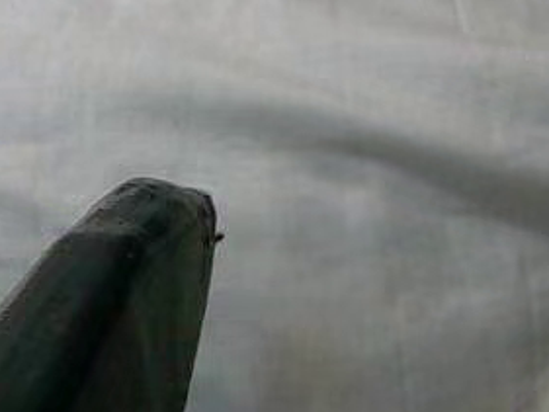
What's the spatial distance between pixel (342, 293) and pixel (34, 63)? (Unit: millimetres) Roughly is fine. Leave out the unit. 97
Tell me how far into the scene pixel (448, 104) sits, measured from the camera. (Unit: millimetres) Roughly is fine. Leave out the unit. 187
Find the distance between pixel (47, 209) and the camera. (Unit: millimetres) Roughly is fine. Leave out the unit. 191
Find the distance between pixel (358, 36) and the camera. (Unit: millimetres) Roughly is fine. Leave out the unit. 202
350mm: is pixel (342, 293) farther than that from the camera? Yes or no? no
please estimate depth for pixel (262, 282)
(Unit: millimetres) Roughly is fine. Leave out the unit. 184
